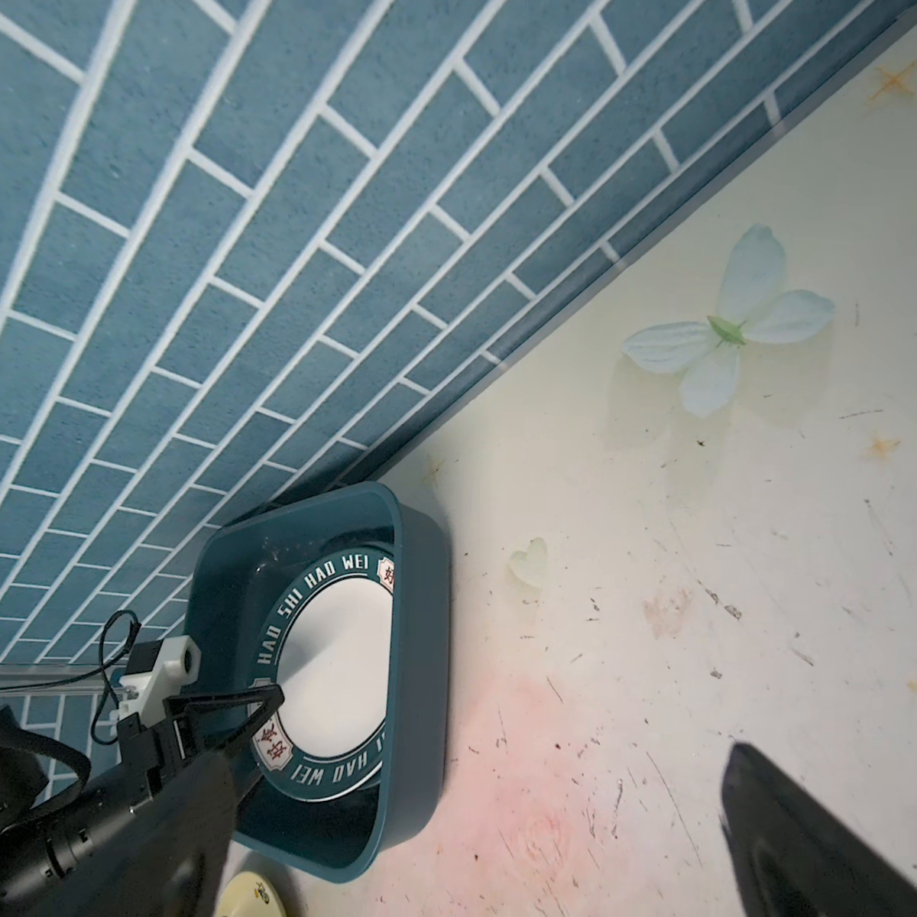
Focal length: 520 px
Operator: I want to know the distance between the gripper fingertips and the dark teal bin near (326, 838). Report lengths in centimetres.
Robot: 34.8
